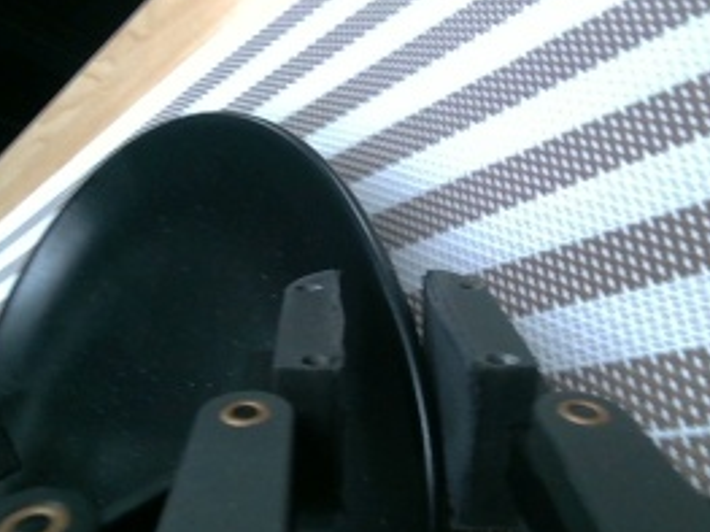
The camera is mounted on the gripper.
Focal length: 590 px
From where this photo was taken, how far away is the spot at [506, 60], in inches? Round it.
The camera is 5 in from the spot at [506, 60].
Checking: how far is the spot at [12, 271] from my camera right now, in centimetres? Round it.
It's 31 cm away.
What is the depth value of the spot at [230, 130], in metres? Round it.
Roughly 0.16 m.
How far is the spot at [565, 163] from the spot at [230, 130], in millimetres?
Straight line: 92 mm.
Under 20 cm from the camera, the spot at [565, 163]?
yes
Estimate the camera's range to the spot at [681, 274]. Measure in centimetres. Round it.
Looks like 9 cm.
